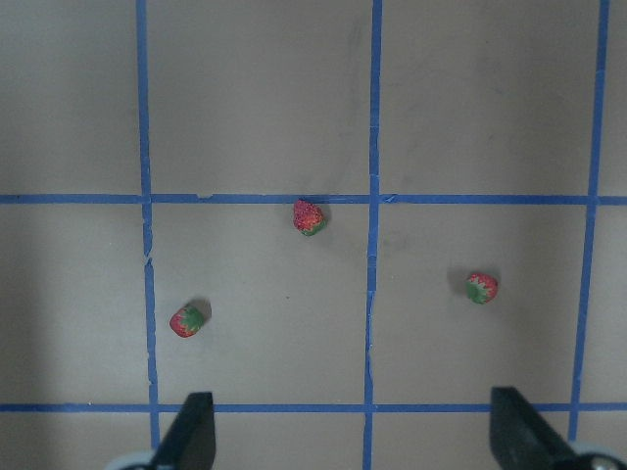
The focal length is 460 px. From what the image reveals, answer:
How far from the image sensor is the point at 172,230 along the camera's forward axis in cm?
48.8

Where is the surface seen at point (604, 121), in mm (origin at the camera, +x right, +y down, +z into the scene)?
(305, -121, 477)

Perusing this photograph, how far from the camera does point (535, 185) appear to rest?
0.485 metres

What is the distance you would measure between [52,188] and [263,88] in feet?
0.810

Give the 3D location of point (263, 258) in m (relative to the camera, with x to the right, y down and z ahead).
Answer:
(-0.056, 0.023, 0.493)

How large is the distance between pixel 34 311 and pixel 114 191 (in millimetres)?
162

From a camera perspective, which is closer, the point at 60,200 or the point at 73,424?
the point at 60,200

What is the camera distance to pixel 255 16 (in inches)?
18.14

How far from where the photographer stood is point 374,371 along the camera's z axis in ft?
1.674

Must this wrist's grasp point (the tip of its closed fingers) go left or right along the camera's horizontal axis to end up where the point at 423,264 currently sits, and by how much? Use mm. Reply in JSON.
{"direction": "right", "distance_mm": 106}

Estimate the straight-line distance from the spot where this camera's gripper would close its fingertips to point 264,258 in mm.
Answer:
341

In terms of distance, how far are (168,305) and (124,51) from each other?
27.0cm

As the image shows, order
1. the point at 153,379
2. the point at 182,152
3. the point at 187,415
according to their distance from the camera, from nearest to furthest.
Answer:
the point at 187,415 → the point at 182,152 → the point at 153,379

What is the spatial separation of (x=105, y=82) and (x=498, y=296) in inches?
18.70

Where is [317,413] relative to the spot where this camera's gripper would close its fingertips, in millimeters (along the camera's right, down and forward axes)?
(-9, 143, 356)

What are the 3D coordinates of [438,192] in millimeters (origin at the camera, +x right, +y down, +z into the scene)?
(132, -47, 485)

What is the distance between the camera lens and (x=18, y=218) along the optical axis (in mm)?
485

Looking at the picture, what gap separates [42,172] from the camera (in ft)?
1.571

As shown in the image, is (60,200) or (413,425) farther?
(413,425)

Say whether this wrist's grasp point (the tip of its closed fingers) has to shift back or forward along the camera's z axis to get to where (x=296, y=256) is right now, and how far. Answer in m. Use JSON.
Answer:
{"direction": "forward", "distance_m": 0.332}

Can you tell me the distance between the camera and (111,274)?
49.4cm

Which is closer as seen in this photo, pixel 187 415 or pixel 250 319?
pixel 187 415

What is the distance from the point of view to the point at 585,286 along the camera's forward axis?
1.640ft

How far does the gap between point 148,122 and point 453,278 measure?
1.195ft

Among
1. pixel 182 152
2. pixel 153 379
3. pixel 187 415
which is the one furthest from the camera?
pixel 153 379

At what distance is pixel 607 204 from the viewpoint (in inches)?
19.22

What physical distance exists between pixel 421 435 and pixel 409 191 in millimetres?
279
